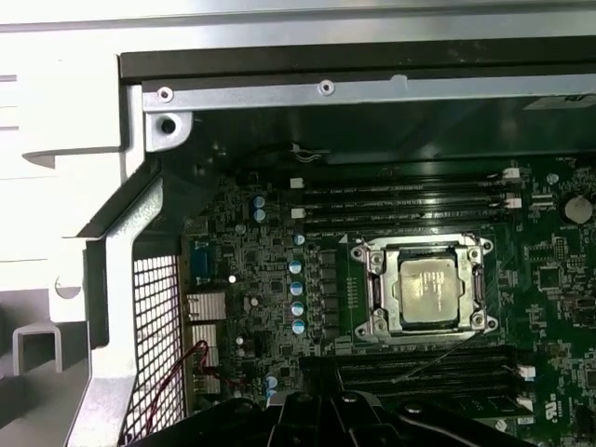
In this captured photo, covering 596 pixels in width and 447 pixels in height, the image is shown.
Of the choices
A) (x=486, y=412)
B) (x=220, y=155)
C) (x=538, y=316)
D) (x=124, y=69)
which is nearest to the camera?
(x=124, y=69)

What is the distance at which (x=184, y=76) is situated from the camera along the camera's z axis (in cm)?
11.2

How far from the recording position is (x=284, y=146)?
0.206 metres

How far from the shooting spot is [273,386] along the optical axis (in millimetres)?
250

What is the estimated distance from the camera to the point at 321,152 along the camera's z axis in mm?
231

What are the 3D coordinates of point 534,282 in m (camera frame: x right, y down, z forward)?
(0.172, 0.040, 0.265)

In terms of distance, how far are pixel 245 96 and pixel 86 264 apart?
0.257ft

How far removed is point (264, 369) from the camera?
0.848 ft

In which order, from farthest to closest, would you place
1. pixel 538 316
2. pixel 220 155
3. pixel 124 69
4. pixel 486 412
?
pixel 538 316
pixel 486 412
pixel 220 155
pixel 124 69

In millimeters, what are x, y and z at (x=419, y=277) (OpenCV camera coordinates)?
(85, 34, 255)

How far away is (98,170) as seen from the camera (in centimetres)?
11.4

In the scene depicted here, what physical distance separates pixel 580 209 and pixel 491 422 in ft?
0.538

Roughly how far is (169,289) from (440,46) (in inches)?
6.89

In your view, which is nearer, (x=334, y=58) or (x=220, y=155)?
(x=334, y=58)

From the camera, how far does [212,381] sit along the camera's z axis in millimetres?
242

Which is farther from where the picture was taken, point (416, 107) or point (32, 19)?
point (32, 19)

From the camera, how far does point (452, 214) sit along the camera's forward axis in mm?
262

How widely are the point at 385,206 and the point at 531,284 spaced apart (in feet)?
0.397

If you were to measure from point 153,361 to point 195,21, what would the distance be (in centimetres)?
25.0

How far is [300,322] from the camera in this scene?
0.836 feet

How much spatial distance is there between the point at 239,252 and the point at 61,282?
0.464 ft

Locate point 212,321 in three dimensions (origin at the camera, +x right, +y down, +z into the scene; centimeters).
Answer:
(-5.3, 6.0, 23.4)

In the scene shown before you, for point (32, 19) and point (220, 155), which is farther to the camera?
point (32, 19)
